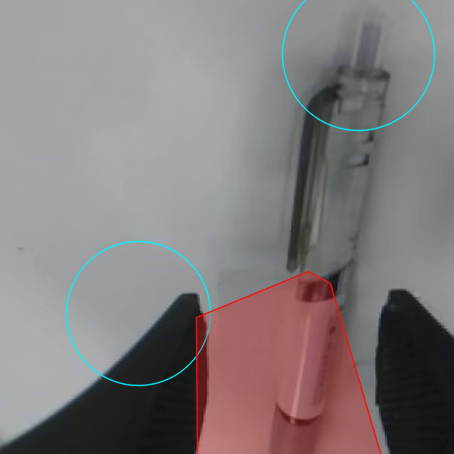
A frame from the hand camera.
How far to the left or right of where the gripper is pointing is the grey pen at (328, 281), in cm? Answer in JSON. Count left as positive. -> {"left_cm": -0.9}
